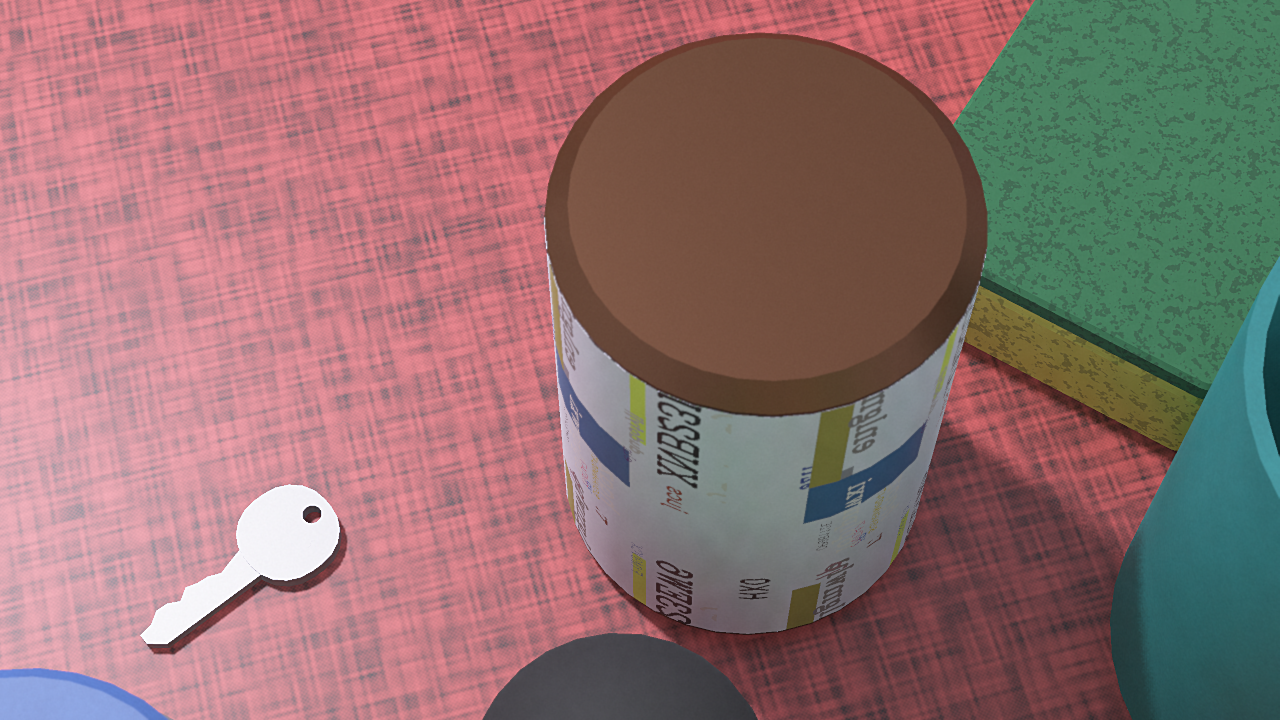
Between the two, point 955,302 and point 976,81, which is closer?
point 955,302

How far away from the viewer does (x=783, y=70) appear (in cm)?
37.6

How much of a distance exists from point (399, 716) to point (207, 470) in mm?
69

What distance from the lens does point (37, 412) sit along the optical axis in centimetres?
46.9

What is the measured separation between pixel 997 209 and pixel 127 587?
0.639 ft

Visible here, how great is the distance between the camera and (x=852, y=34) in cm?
51.3

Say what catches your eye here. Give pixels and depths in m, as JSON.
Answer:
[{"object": "can", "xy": [757, 323], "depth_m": 0.353}]

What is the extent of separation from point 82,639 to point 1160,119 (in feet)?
0.813

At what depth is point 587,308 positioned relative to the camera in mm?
357

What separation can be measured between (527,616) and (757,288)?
11.9 cm

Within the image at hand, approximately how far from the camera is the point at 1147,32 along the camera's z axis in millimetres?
474

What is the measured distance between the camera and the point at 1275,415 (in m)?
0.438

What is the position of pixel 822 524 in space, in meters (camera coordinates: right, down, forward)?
(0.033, 0.030, 0.395)

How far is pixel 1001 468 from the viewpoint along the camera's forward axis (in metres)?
0.462

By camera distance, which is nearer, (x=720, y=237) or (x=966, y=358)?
(x=720, y=237)

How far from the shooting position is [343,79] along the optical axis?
0.507 metres

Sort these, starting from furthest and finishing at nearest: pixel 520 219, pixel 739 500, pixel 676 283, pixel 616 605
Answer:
1. pixel 520 219
2. pixel 616 605
3. pixel 739 500
4. pixel 676 283

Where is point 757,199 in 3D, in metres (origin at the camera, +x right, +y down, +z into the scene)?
(0.019, -0.027, 0.364)
